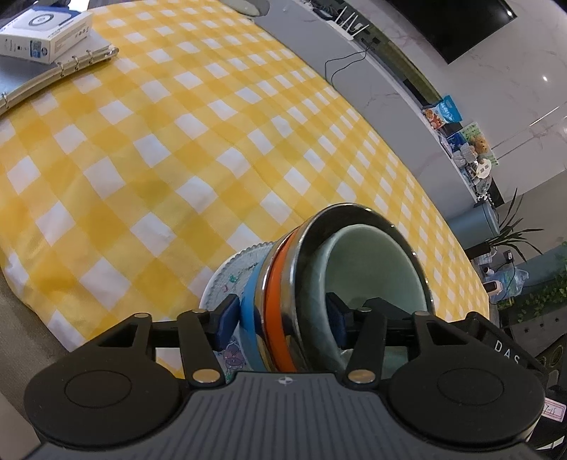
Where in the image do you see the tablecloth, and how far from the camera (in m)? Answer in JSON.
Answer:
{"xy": [177, 159], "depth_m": 0.180}

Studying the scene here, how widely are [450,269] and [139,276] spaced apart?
0.480m

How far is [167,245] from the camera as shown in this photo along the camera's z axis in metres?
0.154

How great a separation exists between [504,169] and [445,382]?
7.056ft

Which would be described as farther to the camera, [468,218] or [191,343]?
[468,218]

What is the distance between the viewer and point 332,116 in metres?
0.353

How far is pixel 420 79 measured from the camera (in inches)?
52.33

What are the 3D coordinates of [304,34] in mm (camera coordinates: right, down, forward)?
(120, -1186, 1213)

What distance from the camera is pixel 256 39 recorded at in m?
0.339

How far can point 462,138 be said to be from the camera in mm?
1431

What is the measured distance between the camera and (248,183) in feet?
0.696

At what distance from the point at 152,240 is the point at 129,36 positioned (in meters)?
0.247

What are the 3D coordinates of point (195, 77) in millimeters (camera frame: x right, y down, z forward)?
(-91, -163, 225)

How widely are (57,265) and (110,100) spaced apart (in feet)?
0.454

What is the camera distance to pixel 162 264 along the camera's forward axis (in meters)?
0.147

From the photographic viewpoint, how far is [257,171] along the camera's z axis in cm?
22.3

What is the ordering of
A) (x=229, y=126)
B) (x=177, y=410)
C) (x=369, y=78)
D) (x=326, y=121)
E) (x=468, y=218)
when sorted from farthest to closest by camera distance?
1. (x=468, y=218)
2. (x=369, y=78)
3. (x=326, y=121)
4. (x=229, y=126)
5. (x=177, y=410)

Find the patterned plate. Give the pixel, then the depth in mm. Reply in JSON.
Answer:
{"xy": [230, 272], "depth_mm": 173}

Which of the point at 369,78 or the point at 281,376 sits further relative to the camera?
the point at 369,78
